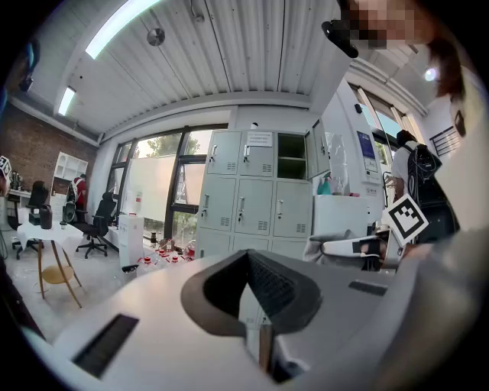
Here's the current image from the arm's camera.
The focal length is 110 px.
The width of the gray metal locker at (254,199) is 262 millimeters.
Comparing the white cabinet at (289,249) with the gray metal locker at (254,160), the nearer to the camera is the white cabinet.
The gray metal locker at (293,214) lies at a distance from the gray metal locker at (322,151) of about 499 millimeters.
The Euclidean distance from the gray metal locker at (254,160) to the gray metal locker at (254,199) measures 320 millimeters.
